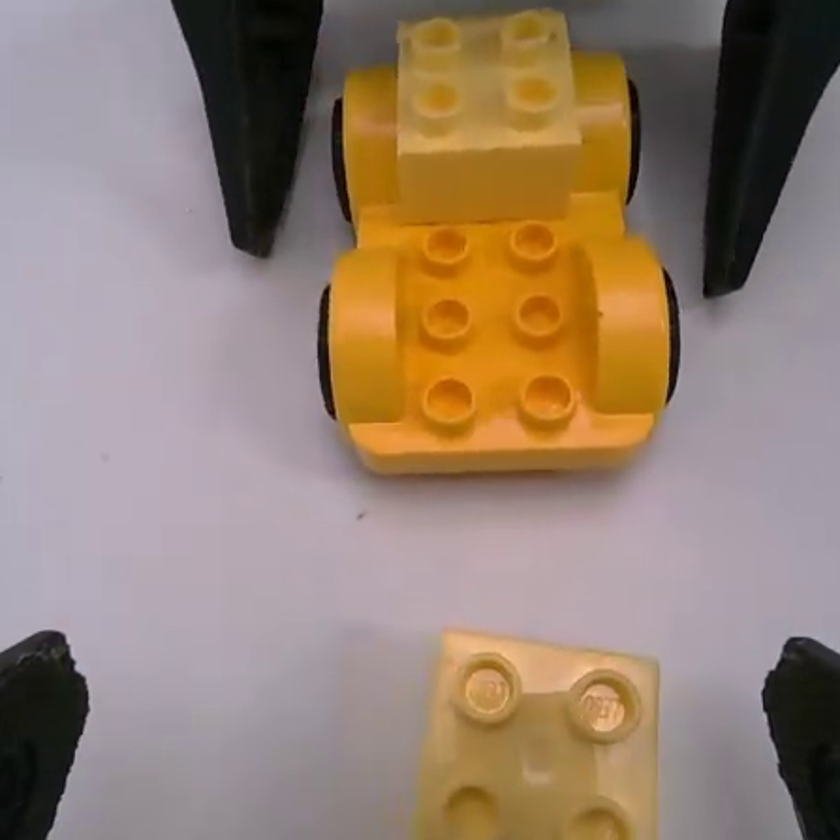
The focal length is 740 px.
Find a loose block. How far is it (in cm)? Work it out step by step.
Position in the image: (544, 763)
Opposite edges: (423, 742), (656, 745)
Span in pixels = √((656 - 423)² + (745 - 742)²) = 233 px
Real span ≈ 3.2 cm
Depth = focal length × real span / span in pixels = 740 × 3.2 / 233 = 10.2 cm
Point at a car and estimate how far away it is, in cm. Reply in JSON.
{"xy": [495, 356], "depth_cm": 12.9}
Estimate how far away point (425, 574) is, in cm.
13.4
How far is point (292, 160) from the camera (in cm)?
17.2
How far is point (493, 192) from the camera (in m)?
0.135
